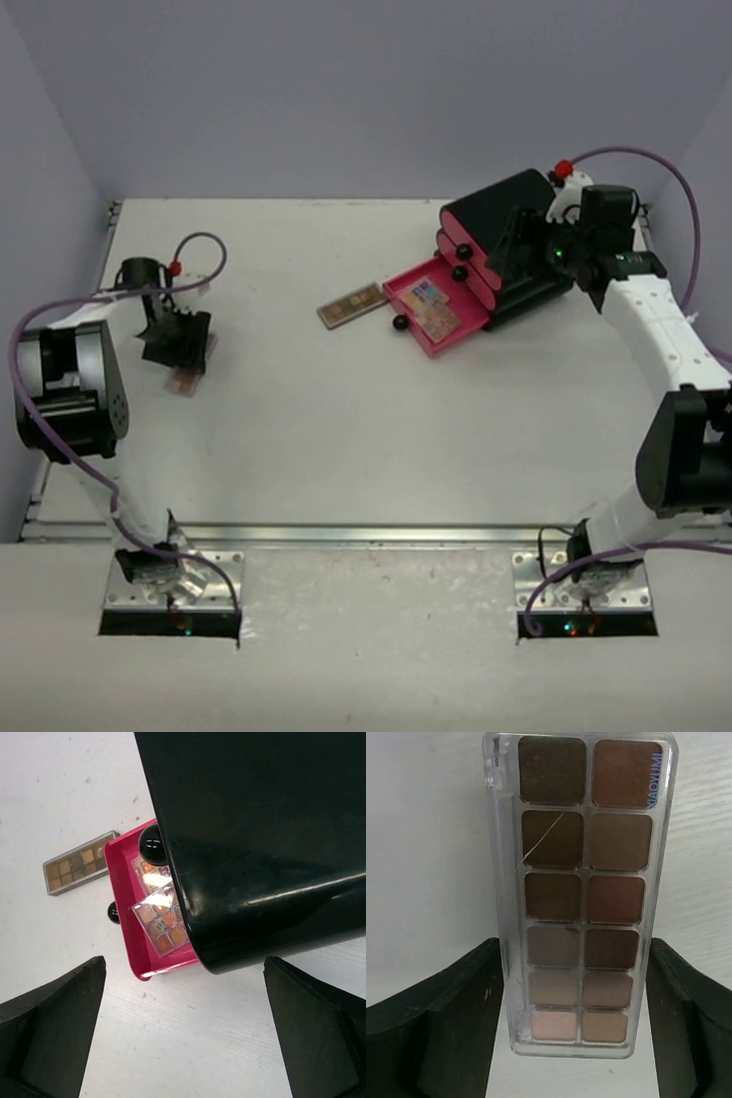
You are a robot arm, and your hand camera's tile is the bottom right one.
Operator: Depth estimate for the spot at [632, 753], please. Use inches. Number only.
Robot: 4.0
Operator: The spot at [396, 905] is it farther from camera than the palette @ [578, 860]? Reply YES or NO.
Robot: YES.
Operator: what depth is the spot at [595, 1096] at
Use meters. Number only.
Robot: 0.215
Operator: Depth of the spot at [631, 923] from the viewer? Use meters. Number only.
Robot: 0.131
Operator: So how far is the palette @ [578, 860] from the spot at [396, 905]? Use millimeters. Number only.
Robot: 78
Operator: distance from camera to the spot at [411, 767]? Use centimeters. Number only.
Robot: 13.1
